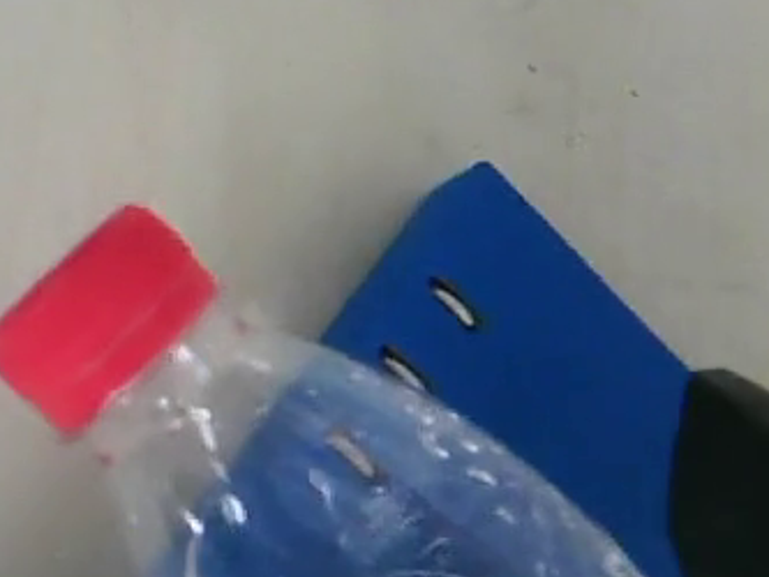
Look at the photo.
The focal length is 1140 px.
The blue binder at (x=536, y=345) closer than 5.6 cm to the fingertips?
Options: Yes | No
No
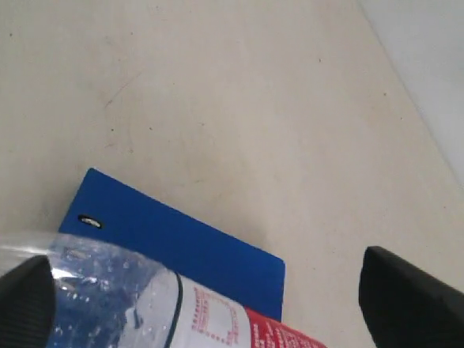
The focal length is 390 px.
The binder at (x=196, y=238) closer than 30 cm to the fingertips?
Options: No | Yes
Yes
